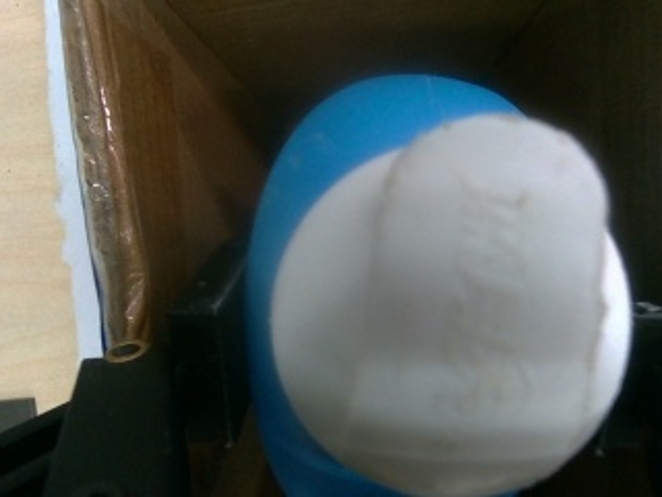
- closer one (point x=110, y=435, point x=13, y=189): point x=110, y=435
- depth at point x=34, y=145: 26.2 centimetres
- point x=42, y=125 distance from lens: 26.0 centimetres
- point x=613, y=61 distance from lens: 9.0 centimetres
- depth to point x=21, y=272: 26.7 centimetres
